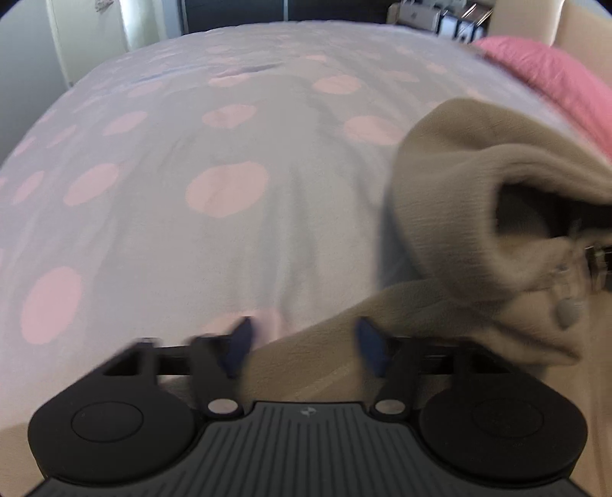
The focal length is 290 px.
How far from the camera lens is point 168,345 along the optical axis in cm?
16.4

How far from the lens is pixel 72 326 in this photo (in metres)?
0.168

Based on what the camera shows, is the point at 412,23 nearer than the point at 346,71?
No

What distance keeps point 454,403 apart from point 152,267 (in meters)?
0.218

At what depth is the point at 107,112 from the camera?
1.449ft

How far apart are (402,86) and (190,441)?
1.787 ft

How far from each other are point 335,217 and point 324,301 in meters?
0.076

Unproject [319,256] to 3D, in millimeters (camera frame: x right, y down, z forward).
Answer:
(8, 2, 205)

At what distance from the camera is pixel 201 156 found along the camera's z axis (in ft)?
0.961

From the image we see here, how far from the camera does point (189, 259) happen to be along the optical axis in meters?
0.207

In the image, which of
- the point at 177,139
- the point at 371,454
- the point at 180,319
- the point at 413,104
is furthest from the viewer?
the point at 413,104

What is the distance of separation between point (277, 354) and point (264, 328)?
42 millimetres

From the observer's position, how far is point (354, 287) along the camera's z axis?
0.623ft

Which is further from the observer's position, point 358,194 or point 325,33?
point 325,33

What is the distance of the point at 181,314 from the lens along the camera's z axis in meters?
0.179

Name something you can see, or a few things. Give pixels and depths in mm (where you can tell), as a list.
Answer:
- bed (161, 214): 239 mm
- pink pillow (551, 73)
- tan fleece hoodie (451, 184)
- hood (478, 164)
- cord toggle (568, 312)

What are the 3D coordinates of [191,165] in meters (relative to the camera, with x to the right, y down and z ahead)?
(-0.128, -0.097, 0.285)

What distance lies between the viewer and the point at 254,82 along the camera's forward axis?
0.435m
